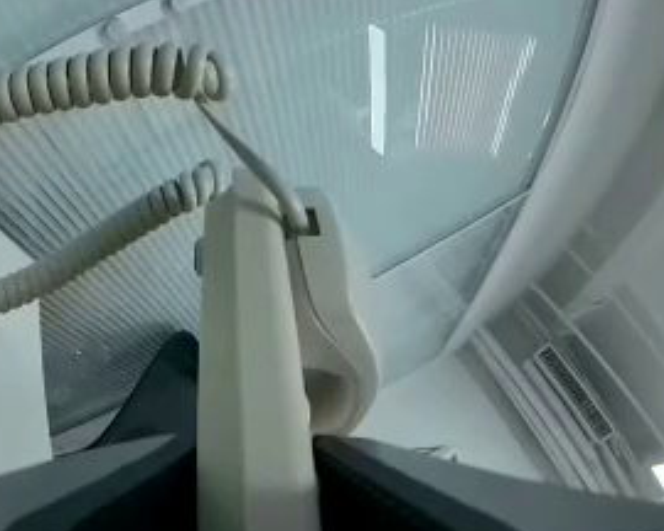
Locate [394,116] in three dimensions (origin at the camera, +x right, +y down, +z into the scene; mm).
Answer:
(149, -339, 827)

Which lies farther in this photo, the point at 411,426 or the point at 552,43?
the point at 411,426

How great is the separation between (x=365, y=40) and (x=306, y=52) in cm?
12.6

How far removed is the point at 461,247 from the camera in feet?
5.25

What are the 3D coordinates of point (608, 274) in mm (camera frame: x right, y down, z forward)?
(2085, 60, 2562)

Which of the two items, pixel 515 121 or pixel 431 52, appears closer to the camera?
pixel 431 52

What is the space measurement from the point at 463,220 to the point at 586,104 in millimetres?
650

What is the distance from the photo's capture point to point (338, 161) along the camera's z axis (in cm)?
83.8

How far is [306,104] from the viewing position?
0.68 meters

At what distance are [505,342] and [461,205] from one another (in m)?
2.49

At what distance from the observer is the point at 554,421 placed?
8.970ft

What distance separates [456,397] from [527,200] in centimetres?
228.3

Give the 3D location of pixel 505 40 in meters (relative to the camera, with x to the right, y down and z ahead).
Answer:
(0.443, -0.547, 0.823)

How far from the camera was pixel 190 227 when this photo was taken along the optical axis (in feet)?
2.44

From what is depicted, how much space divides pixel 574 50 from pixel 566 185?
36.08 inches

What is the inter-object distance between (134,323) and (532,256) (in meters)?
2.39

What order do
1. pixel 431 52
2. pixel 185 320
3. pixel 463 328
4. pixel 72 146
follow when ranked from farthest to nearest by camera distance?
pixel 463 328
pixel 185 320
pixel 431 52
pixel 72 146

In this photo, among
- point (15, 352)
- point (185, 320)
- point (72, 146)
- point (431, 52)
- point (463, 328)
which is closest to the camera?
point (15, 352)

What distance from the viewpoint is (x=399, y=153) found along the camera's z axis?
93.5 centimetres

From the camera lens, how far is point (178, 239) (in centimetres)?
74.7

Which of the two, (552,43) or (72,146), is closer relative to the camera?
(72,146)

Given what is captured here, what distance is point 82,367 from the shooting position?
2.868ft

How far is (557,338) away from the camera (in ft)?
10.47
